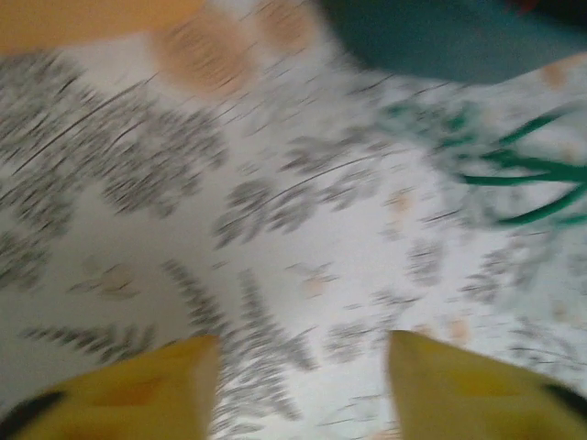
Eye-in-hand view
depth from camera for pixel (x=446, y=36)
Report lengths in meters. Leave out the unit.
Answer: 0.134
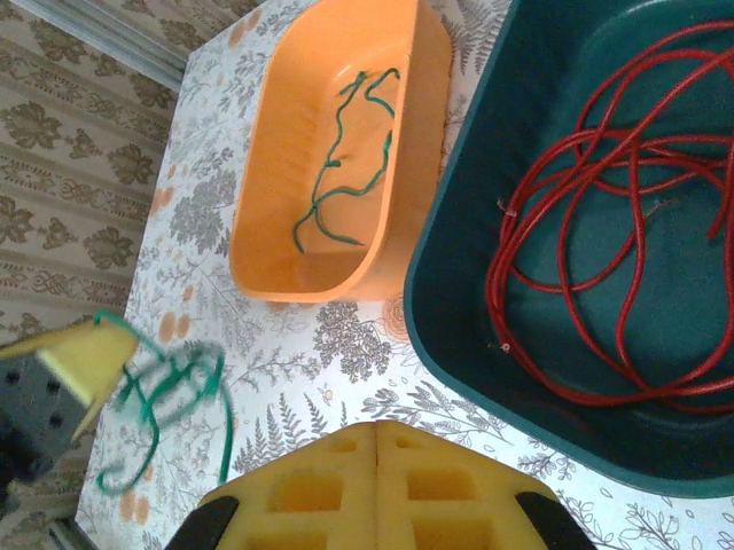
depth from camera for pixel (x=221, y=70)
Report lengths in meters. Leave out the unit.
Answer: 0.609
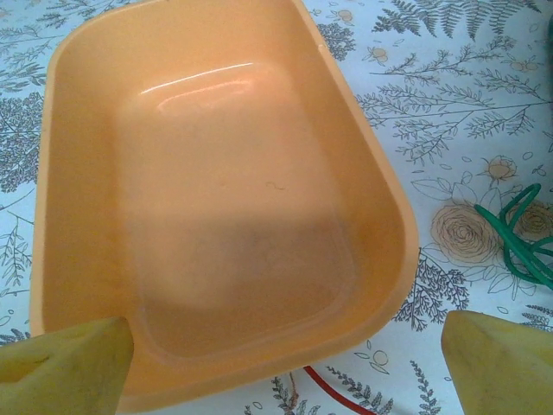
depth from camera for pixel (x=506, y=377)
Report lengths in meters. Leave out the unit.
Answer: 0.068
